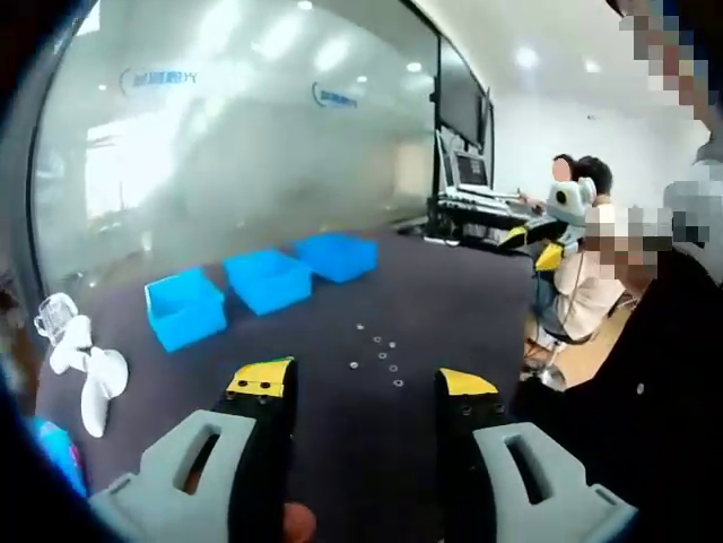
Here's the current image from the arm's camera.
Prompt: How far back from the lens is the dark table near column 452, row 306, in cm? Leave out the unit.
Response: 39.7

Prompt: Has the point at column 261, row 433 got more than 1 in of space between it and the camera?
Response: Yes

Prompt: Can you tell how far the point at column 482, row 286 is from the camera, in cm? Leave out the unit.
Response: 46.7

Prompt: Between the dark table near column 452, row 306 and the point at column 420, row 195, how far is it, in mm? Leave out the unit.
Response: 1141

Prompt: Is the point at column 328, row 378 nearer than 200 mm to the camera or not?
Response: No

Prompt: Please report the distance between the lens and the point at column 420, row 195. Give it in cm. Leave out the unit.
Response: 141.1

